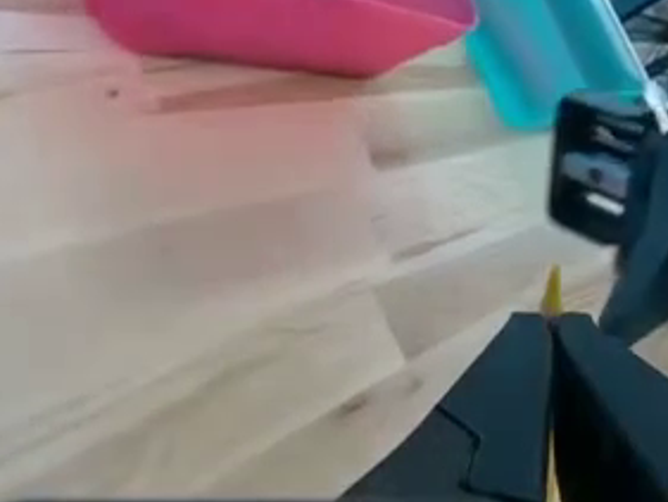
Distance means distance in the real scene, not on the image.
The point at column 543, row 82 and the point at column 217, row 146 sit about 27.1 centimeters from each other.
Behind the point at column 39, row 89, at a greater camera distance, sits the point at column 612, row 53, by 27.7 centimeters.
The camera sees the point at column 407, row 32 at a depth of 36.9 centimeters.
